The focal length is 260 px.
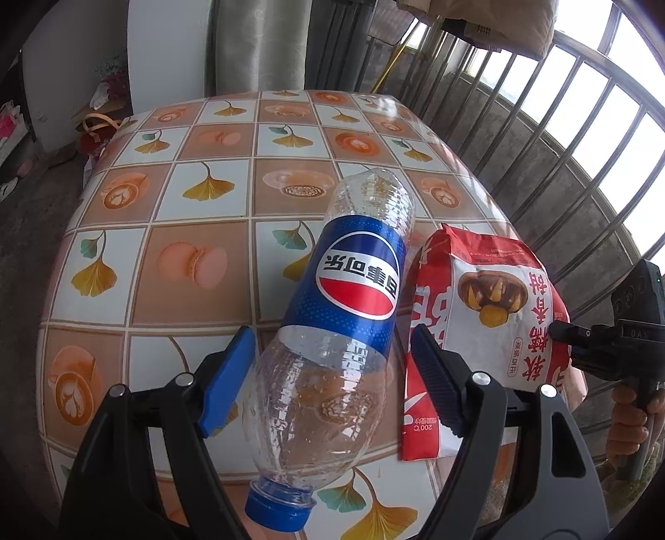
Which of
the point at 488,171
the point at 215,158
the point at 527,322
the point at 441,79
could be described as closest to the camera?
the point at 527,322

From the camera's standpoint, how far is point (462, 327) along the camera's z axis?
175 millimetres

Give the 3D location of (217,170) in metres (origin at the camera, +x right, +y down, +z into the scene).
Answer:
(-0.125, -0.105, 0.249)

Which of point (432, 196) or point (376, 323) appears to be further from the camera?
point (432, 196)

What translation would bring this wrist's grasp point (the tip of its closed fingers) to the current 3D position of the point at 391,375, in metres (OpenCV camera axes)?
(0.043, 0.043, 0.037)

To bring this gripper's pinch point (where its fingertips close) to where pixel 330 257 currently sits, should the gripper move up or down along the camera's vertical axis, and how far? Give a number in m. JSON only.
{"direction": "up", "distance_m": 0.039}

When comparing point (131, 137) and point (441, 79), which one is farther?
point (441, 79)

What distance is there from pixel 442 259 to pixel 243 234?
0.17 m

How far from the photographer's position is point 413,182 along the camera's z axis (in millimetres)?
313

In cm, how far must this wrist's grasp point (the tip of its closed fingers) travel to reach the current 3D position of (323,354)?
3.1

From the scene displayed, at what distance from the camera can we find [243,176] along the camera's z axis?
249 mm

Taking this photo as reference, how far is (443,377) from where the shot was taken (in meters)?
0.08

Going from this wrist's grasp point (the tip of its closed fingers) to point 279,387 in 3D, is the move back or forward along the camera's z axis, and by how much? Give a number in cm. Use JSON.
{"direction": "back", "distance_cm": 3.9}

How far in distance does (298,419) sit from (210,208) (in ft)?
0.66

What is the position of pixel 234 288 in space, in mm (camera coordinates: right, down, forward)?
(-72, 17, 179)

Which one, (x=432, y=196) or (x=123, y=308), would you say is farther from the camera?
(x=432, y=196)

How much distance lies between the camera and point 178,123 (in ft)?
0.97

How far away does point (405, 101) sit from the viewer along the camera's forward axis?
4.728 ft

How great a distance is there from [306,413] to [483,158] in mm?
1287

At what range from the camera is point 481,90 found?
880 millimetres

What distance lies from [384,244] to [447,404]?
90 millimetres

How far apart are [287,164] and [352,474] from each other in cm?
30.0

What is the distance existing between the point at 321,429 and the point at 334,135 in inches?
14.34

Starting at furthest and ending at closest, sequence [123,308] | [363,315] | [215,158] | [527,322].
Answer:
[215,158] → [527,322] → [123,308] → [363,315]

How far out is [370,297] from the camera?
0.12 metres

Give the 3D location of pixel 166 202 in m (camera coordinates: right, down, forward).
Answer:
(-0.163, -0.062, 0.209)

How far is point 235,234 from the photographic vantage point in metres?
0.20
